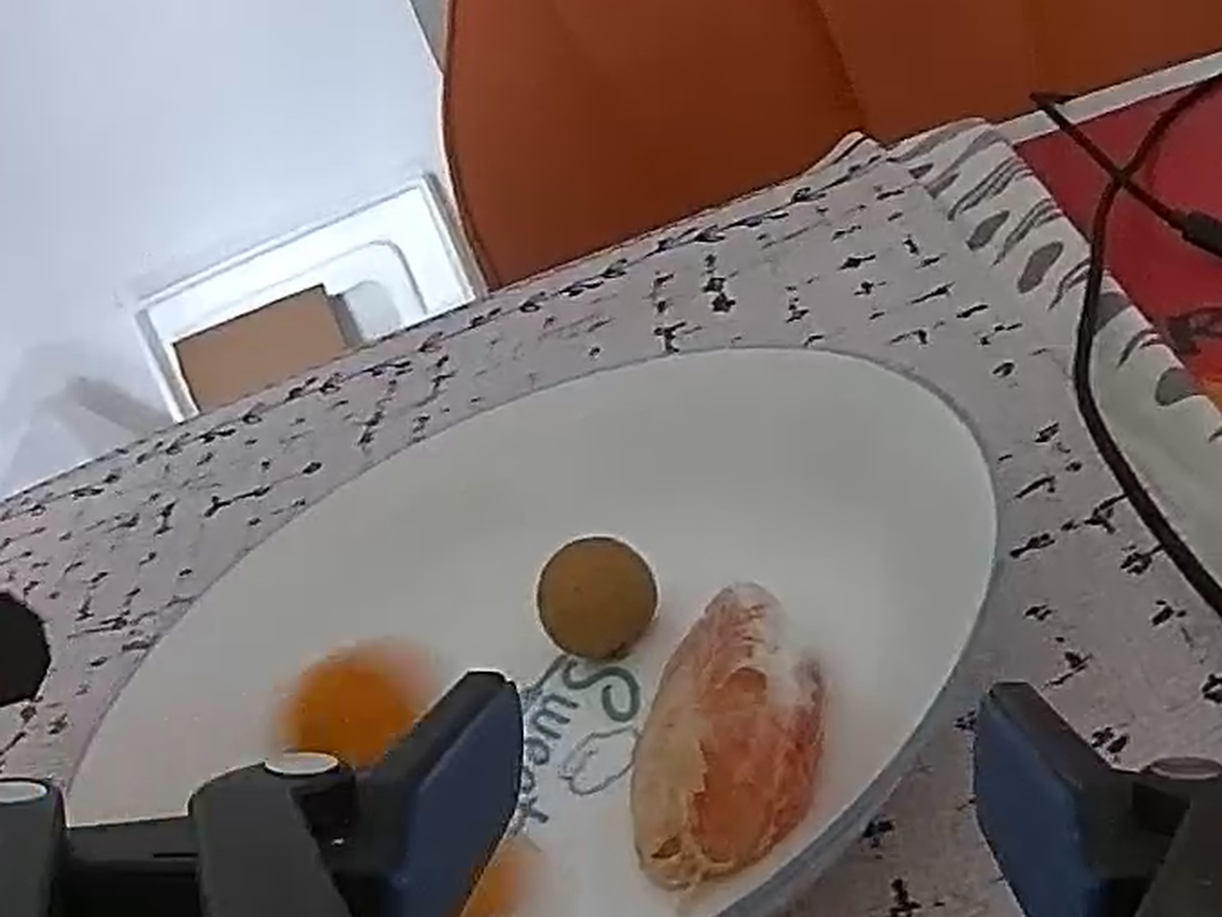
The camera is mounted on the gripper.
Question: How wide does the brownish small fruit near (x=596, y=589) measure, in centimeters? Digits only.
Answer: 2.6

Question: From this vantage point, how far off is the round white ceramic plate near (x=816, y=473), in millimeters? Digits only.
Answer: 297

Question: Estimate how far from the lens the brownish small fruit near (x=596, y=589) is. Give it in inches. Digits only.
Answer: 11.4

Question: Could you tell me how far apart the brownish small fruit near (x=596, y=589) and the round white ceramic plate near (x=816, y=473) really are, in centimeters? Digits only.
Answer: 5.4

